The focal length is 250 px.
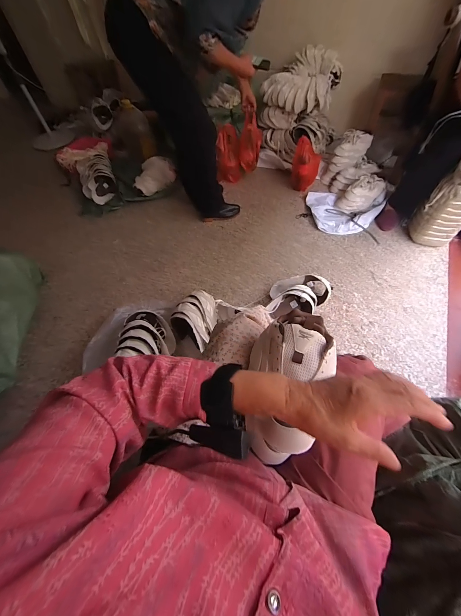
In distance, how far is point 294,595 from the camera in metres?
0.204

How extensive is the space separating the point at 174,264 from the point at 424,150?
129.5cm

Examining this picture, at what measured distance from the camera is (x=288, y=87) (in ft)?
4.691

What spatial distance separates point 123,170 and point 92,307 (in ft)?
4.155

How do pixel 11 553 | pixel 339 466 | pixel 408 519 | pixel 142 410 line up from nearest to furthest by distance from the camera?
pixel 11 553 < pixel 142 410 < pixel 339 466 < pixel 408 519

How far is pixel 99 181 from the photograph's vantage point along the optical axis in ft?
4.905

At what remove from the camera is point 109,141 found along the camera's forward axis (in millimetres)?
1884

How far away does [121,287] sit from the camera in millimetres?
1153

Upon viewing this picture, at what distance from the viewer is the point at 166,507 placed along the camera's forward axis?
0.684 feet

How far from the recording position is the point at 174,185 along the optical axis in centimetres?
156.4

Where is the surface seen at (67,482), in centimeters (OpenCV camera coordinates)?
(-12.1, 12.8, 18.2)

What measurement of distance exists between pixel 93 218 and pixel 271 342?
1470mm

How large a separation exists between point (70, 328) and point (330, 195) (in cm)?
150.4

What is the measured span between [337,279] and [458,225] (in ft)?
1.925

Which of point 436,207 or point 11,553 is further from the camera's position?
point 436,207

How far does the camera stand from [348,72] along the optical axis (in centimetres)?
168.8

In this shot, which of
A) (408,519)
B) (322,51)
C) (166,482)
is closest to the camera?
(166,482)

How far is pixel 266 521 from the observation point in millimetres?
278

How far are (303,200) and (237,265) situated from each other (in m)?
0.626

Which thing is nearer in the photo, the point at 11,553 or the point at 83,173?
the point at 11,553

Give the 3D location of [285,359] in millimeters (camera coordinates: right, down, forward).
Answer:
(90, 84, 404)

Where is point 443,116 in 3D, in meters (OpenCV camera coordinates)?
(0.931, -0.834, 1.075)

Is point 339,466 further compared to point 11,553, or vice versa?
point 339,466
